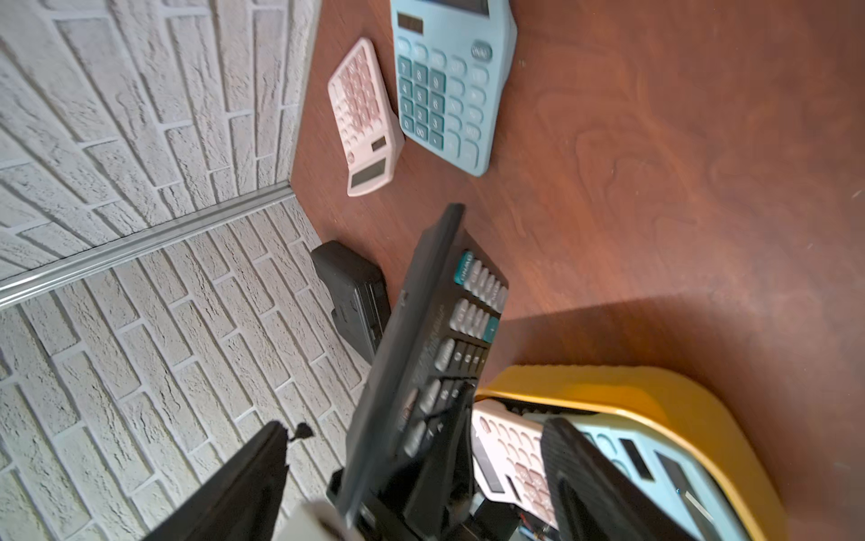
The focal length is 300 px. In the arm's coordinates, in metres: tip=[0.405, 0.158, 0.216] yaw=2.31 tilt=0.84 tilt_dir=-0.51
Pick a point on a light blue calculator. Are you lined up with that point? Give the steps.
Light blue calculator: pixel (454, 38)
Spot straight below the gripper: (646, 201)
Offset right in the image ≈ -0.154 m
Offset up in the image ≈ 0.075 m
Image right, in the arm's axes = (cos(yaw), sin(yaw)) = (cos(2.31), sin(2.31)) = (-0.674, 0.739)
Image up, in the arm's axes = (-sin(yaw), cos(yaw)) = (-0.739, -0.674)
Move = offset right * image right + offset up * image up = -0.154 * (-0.674, 0.739) + 0.075 * (-0.739, -0.674) = (0.048, -0.164) m
Goal = tip + move = (0.405, 0.158) + (0.048, -0.164) = (0.453, -0.006) m
Length of the move = sqrt(0.048^2 + (-0.164)^2) = 0.171 m
Lined up (within 0.02 m)? 0.171 >= 0.02, so no
